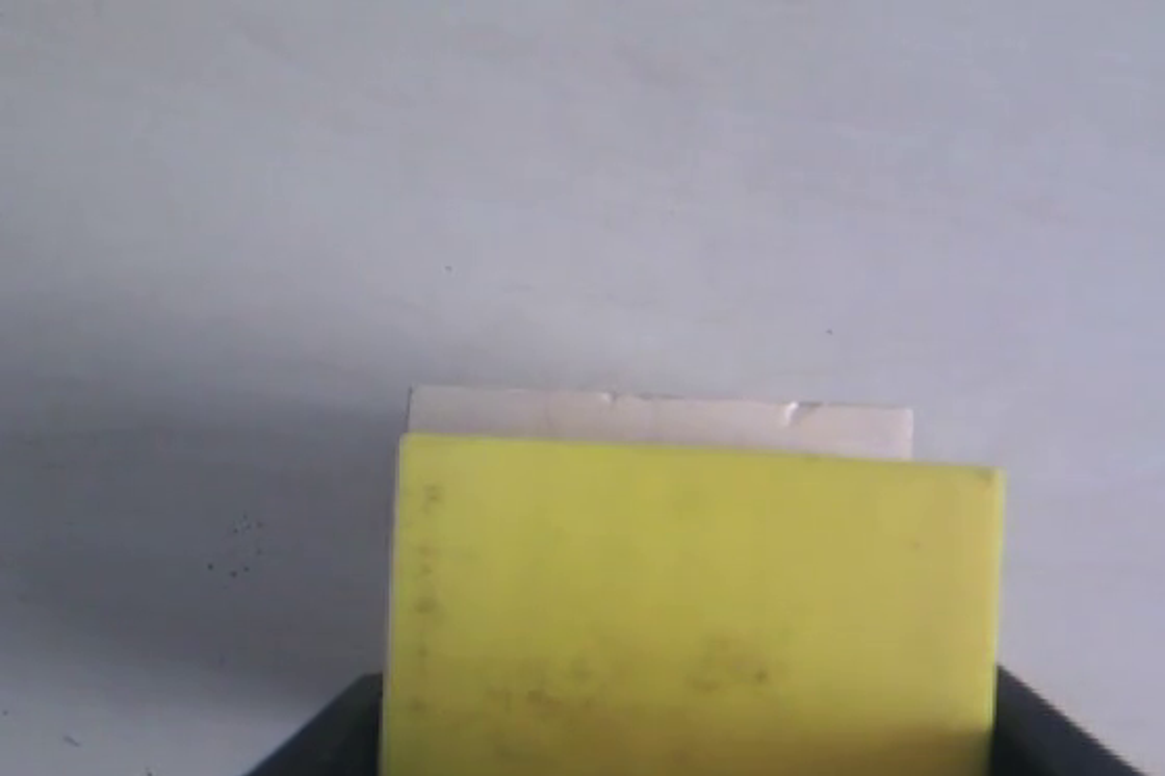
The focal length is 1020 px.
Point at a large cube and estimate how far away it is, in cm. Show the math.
Pixel: (656, 423)
Endpoints: (411, 405), (911, 434)
Apparent size = sqrt((911 - 411)^2 + (434 - 405)^2) = 501 px
True size: about 7.9 cm
Distance from the camera = focal length * true size / apparent size = 1020 * 7.9 / 501 = 16.1 cm
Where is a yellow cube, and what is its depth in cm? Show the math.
Pixel: (687, 710)
Endpoints: (384, 713), (987, 742)
Apparent size = sqrt((987 - 384)^2 + (742 - 713)^2) = 604 px
True size: about 5.9 cm
Distance from the camera = focal length * true size / apparent size = 1020 * 5.9 / 604 = 10.0 cm
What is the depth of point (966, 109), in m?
0.238
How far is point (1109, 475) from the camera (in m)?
0.237
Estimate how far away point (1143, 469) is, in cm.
23.7
